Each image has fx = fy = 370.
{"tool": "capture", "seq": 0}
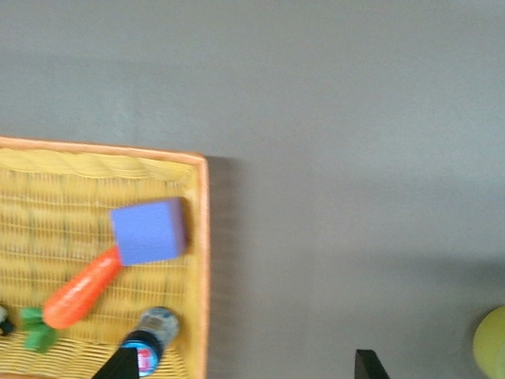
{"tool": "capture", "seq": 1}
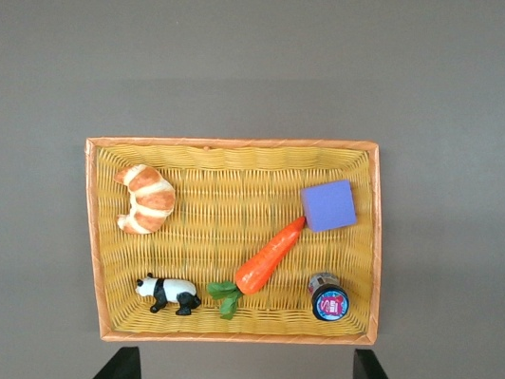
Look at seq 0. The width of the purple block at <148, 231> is 7 cm.
